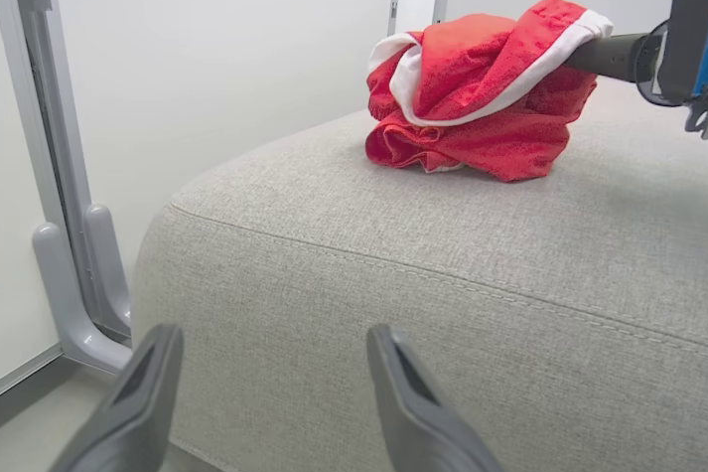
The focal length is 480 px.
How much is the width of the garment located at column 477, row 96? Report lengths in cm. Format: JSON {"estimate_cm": 9.9}
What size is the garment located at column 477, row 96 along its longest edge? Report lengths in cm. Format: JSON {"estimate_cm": 15.0}
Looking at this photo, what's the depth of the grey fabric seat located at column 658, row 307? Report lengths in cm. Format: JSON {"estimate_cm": 23.6}
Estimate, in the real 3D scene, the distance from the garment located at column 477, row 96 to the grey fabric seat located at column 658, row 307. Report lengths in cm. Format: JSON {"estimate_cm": 16.1}
